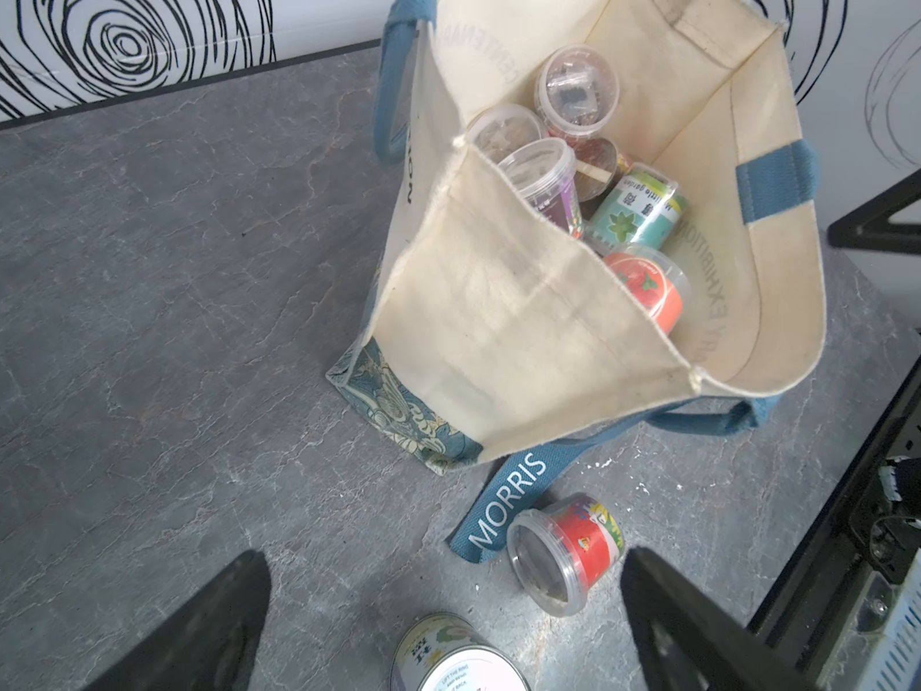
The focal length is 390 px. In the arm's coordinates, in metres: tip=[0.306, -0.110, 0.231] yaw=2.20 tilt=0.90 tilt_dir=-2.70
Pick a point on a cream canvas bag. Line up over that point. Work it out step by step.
Cream canvas bag: pixel (493, 311)
Where the gripper would land: (376, 543)
Error right in the picture ≈ 0.029 m
Error up in the picture ≈ 0.089 m
Picture right, in the arm's axes = (cos(yaw), sin(yaw)) = (cos(2.20), sin(2.20)) = (-0.589, 0.808)
Picture up, in the arm's axes = (-sin(yaw), cos(yaw)) = (-0.808, -0.589)
Move = error right × picture right + error up × picture up = 0.029 × (-0.589, 0.808) + 0.089 × (-0.808, -0.589) = (-0.089, -0.029) m
Goal = tip + move = (0.306, -0.110) + (-0.089, -0.029) = (0.217, -0.139) m
Distance to move = √((-0.089)² + (-0.029)²) = 0.094 m
Already lined up (within 0.02 m)? 0.094 ≥ 0.02, so no
